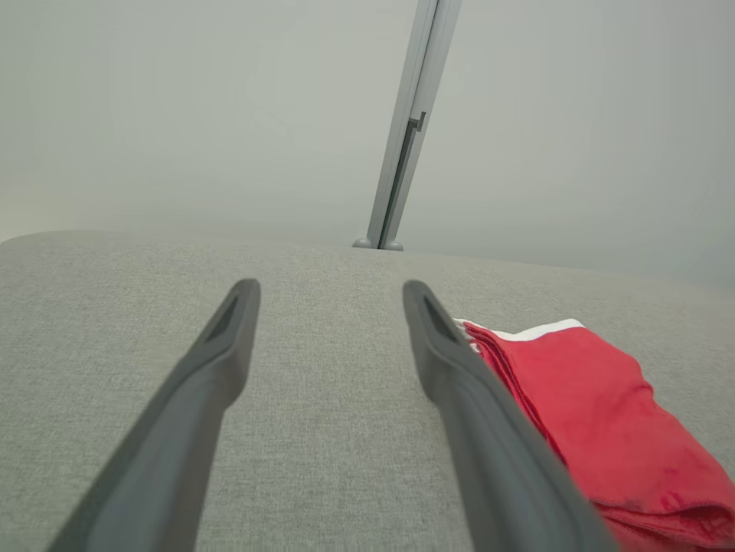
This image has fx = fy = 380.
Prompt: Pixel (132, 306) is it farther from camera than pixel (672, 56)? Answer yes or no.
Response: no

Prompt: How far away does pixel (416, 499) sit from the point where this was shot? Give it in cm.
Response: 22.1 cm

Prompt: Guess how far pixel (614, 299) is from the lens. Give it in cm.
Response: 48.2 cm

